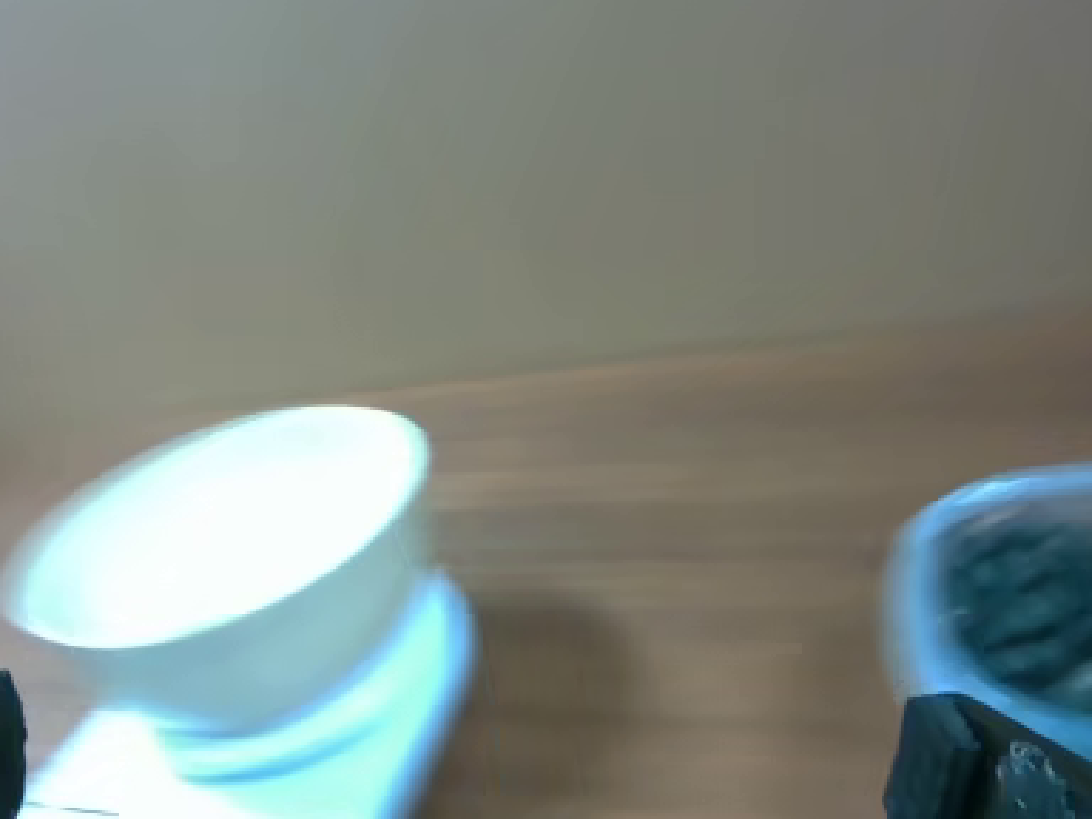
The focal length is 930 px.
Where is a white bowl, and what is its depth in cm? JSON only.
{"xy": [214, 578], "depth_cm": 43.8}
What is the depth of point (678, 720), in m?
0.34
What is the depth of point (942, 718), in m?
0.09
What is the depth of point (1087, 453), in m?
0.42
